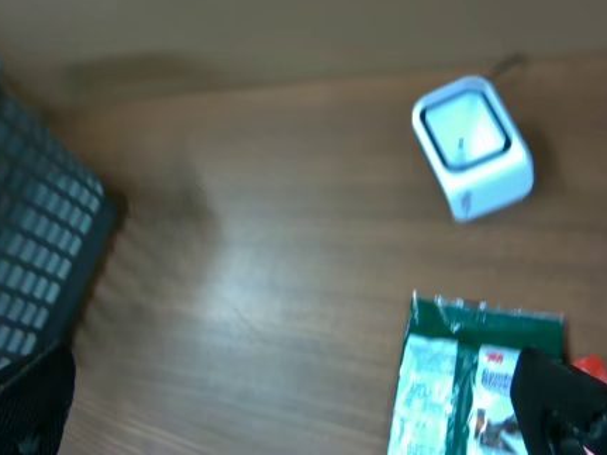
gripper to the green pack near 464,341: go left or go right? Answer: Right.
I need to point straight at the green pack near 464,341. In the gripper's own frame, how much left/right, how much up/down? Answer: 6.4 inches to the right; 9.2 inches down.
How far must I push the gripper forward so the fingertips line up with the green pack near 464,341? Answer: 10.7 inches.
